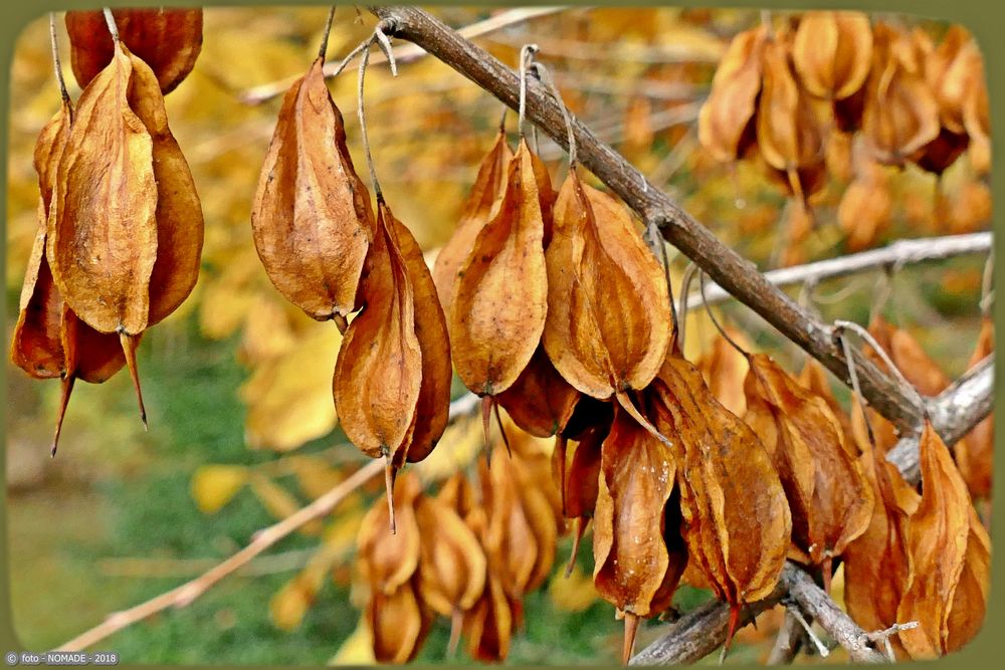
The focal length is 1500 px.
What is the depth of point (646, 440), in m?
0.213
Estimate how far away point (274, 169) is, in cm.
20.2
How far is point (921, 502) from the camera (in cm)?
24.5
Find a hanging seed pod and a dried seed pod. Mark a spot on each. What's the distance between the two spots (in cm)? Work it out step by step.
Hanging seed pod: at (46, 306), depth ≈ 20.0 cm
Dried seed pod: at (381, 356), depth ≈ 20.4 cm
Gap in the image plane ≈ 4.5 cm
Depth gap = 20.4 − 20.0 = 0.4 cm
Straight-line distance = √(gap in the image plane² + depth gap²) = √(4.5² + 0.4²) = 4.5 cm
